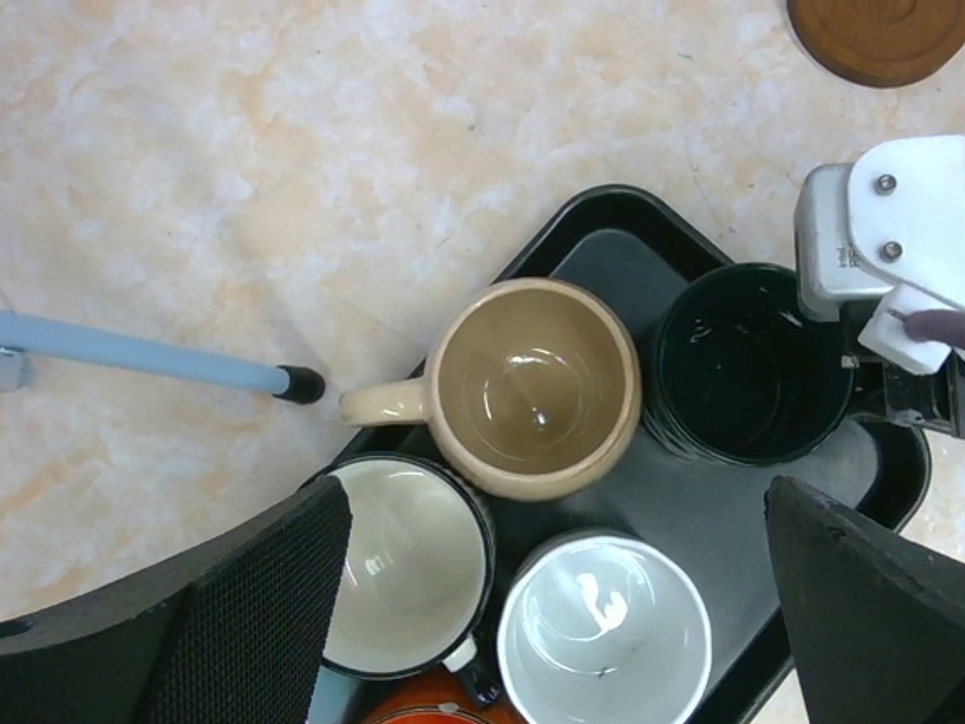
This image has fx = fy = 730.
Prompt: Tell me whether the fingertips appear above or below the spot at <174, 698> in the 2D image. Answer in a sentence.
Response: The fingertips appear above the spot at <174, 698> in the 2D image.

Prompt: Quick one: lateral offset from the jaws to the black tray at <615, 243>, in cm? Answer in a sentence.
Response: The lateral move that lines the hand up with the black tray at <615, 243> is 3.2 centimeters to the right.

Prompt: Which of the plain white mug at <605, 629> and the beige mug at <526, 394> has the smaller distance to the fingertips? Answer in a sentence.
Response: Out of the plain white mug at <605, 629> and the beige mug at <526, 394>, the TCP is closer to the beige mug.

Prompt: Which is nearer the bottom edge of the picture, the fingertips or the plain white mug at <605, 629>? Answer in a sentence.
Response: The plain white mug at <605, 629> is closer to the bottom edge than the fingertips.

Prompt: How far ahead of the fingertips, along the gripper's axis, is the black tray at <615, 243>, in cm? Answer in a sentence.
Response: Projected onto the approach axis, the distance from the fingertips to the black tray at <615, 243> comes to 24.4 centimeters.

